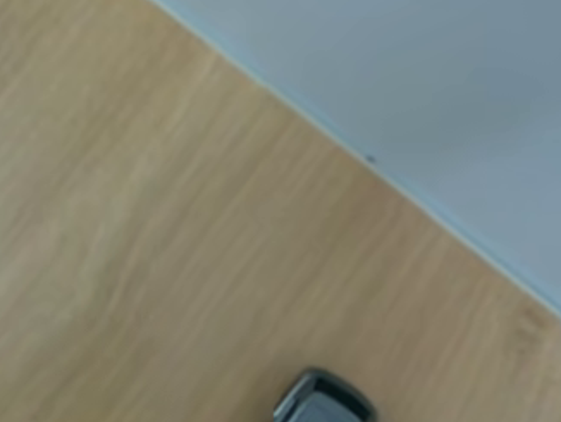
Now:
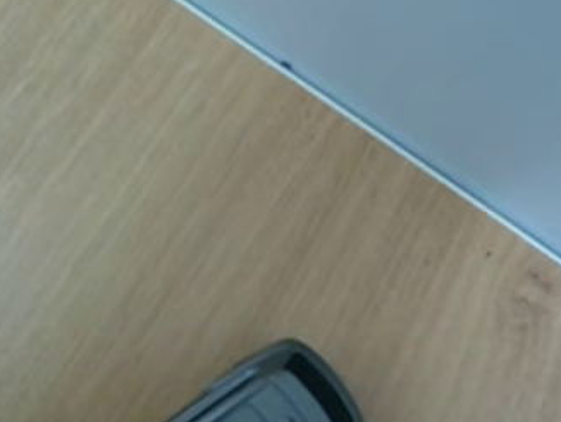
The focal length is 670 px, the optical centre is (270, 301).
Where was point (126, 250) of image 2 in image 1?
[259, 282]
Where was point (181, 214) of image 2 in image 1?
[296, 259]
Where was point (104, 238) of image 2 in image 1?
[244, 273]
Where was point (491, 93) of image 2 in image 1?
[510, 201]
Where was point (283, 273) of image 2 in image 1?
[361, 303]
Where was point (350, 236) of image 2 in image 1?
[407, 281]
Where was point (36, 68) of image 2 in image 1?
[205, 154]
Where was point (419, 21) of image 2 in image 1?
[469, 156]
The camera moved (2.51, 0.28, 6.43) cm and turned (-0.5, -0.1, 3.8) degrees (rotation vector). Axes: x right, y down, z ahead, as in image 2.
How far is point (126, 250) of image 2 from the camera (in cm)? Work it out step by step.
Same point in image 1: (259, 282)
Lens distortion: small
Without the rotation = (259, 282) rotated by (0.5, 0.1, -3.8) degrees = (259, 277)
Disparity in x = 259 - 126 = 133 px
Pixels from centre = 259 - 270 = -11 px
Depth = (focal length * move right - pixels from centre * move ahead) / disparity = (670 * 2.51 - (-11) * 6.43) / 133 = (1681.7 - (-70.73)) / 133 = 1752.43 / 133 = 13.2 cm
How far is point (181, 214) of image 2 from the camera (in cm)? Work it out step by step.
Same point in image 1: (296, 259)
Lens distortion: small
Without the rotation = (296, 259) rotated by (0.5, 0.1, -3.8) degrees = (294, 251)
Disparity in x = 294 - 181 = 113 px
Pixels from centre = 294 - 270 = 24 px
Depth = (focal length * move right - pixels from centre * move ahead) / disparity = (670 * 2.51 - 24 * 6.43) / 113 = (1681.7 - 154.32) / 113 = 1527.38 / 113 = 13.5 cm
